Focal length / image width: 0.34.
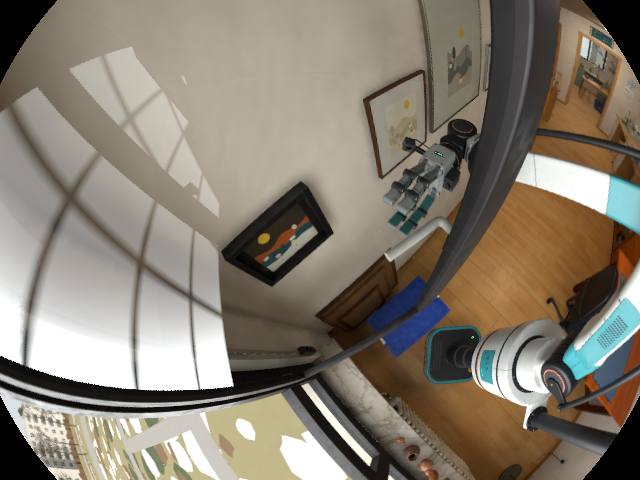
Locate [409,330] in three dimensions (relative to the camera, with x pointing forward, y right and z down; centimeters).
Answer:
(140.3, 66.6, 67.3)

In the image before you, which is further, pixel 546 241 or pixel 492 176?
pixel 546 241

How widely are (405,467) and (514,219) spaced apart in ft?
8.122

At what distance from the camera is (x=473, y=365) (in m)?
0.626

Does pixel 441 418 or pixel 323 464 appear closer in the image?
pixel 441 418

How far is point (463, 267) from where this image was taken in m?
1.703

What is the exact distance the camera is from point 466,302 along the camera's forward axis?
1.556 m

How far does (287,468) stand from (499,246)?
10957 mm

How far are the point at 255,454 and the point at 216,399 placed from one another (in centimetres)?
1135.0

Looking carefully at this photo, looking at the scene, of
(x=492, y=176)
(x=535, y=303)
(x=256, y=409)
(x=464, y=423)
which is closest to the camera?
(x=492, y=176)

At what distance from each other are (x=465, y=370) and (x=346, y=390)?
96.6 centimetres

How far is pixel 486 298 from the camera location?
4.898 ft

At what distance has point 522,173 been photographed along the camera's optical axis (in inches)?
10.37

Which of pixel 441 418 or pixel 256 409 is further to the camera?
pixel 256 409

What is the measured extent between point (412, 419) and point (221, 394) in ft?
4.406

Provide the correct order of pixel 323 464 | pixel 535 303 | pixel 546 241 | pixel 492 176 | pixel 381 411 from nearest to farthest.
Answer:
1. pixel 492 176
2. pixel 381 411
3. pixel 535 303
4. pixel 546 241
5. pixel 323 464

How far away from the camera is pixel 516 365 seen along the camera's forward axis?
363 mm

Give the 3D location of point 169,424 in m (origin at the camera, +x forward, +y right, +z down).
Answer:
(7.453, -9.500, 11.646)

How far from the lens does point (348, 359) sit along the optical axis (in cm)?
114.1

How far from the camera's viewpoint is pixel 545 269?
1.310 metres

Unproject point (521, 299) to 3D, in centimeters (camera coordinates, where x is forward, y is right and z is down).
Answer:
(133.1, 190.3, 56.2)

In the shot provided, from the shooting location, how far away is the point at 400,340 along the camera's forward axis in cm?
139.1

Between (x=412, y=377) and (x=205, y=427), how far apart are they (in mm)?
12465
